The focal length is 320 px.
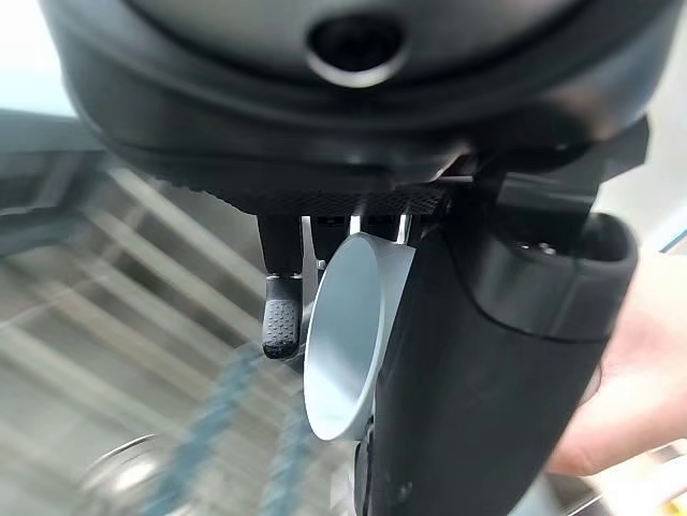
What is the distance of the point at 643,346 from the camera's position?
92mm

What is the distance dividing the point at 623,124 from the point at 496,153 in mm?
20

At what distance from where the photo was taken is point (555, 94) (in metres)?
0.044

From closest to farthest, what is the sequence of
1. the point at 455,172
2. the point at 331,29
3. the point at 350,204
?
the point at 331,29 → the point at 455,172 → the point at 350,204

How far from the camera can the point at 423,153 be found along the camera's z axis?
0.052m

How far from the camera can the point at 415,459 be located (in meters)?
0.072

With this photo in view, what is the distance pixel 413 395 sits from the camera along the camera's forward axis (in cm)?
6.7

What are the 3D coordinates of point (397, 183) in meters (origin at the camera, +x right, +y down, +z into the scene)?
(0.007, -0.016, 0.060)

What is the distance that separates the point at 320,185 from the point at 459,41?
31 millimetres

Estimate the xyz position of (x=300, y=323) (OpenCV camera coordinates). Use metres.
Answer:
(-0.029, 0.025, 0.161)

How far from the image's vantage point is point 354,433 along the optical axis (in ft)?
0.317

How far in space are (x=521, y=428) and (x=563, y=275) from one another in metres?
0.033

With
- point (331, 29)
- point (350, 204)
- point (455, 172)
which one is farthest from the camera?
point (350, 204)

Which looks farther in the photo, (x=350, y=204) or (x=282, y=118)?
(x=350, y=204)

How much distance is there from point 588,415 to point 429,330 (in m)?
0.069

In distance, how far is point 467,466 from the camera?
69mm

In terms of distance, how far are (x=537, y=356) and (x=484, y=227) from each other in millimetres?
24

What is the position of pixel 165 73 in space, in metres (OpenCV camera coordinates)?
(-0.026, -0.027, 0.045)

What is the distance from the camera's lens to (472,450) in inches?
2.63

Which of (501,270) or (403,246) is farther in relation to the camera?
(403,246)

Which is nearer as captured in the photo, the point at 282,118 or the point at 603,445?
the point at 282,118

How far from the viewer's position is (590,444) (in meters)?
0.093

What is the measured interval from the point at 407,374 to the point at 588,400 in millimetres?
64
